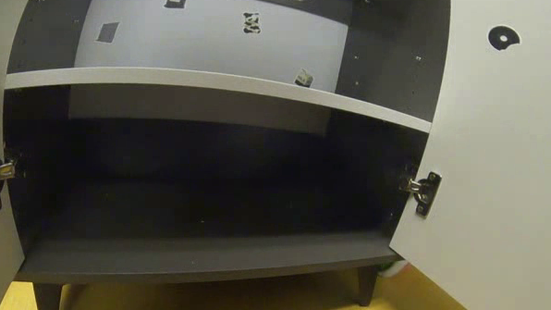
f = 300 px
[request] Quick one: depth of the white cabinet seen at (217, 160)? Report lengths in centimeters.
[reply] 51.3cm.
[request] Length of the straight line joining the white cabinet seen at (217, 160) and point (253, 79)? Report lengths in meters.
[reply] 0.288m.
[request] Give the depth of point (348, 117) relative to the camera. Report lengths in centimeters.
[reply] 51.1cm.
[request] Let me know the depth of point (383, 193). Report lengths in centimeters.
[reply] 40.2cm.
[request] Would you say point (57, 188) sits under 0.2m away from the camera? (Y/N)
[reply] N.
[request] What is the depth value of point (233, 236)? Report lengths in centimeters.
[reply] 31.9cm.
